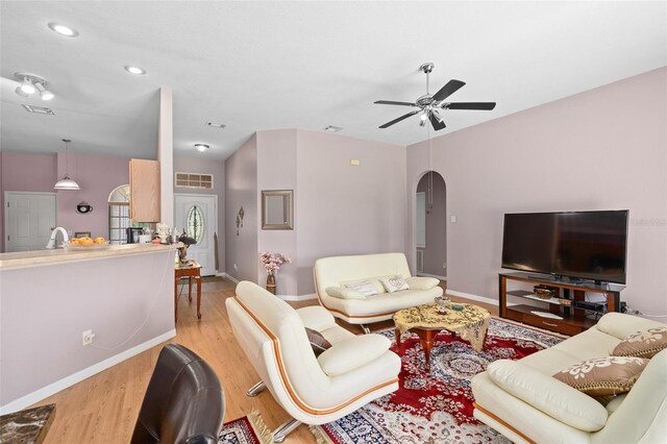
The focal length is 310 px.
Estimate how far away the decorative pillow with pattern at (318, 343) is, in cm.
198.5
